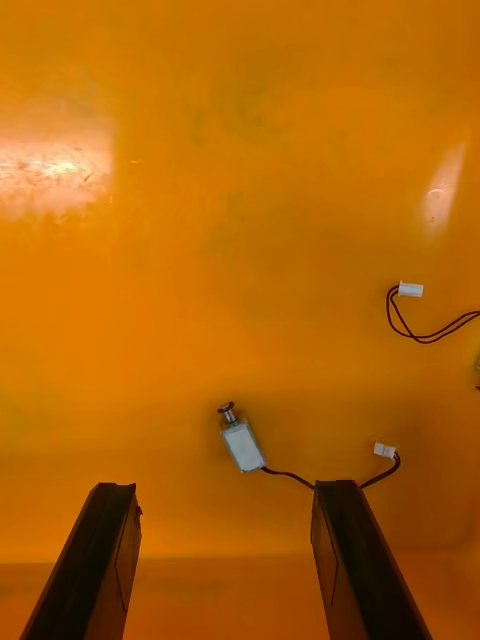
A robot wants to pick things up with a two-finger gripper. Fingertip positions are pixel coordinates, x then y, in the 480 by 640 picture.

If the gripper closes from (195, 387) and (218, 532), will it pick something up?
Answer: No

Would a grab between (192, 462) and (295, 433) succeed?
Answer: Yes

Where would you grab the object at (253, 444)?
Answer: [[191, 389], [285, 481]]

